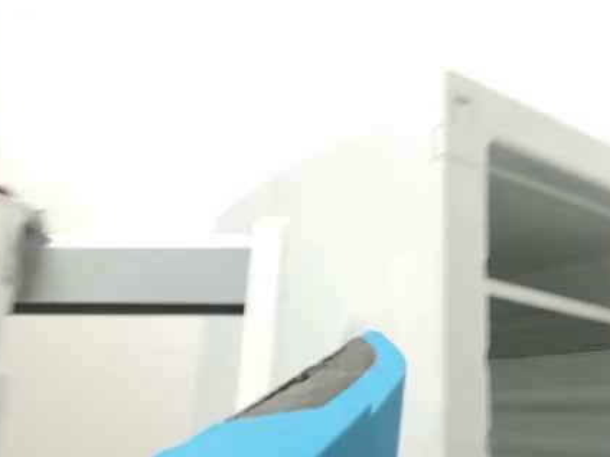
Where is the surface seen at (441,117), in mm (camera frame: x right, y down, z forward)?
(80, -65, 371)

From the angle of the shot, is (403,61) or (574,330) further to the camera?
(403,61)

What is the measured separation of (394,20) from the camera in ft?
3.109

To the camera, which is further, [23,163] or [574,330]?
[23,163]

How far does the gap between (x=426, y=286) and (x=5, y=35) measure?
1.374m

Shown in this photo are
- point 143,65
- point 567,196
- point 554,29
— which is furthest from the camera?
point 143,65

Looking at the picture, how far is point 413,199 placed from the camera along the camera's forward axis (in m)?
0.378

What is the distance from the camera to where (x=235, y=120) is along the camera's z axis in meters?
1.163

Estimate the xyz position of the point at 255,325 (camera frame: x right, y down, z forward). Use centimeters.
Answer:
(-2.8, 5.5, 35.4)

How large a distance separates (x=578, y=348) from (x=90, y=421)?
860 mm

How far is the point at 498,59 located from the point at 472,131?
1.485ft

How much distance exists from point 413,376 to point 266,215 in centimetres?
25.0

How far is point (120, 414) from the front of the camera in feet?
3.617

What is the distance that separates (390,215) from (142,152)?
1014 mm

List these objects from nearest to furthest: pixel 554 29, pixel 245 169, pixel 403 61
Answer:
pixel 554 29, pixel 403 61, pixel 245 169

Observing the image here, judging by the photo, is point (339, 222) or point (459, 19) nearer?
point (339, 222)

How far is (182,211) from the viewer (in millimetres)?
1203

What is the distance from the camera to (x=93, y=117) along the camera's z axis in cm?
140.3

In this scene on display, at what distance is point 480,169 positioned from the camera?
373 mm

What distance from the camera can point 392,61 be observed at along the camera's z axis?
0.917 meters

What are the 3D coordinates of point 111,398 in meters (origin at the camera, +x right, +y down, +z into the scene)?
(-0.342, 0.303, 1.116)

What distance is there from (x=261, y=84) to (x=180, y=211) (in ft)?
0.920

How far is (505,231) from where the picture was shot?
0.540 m
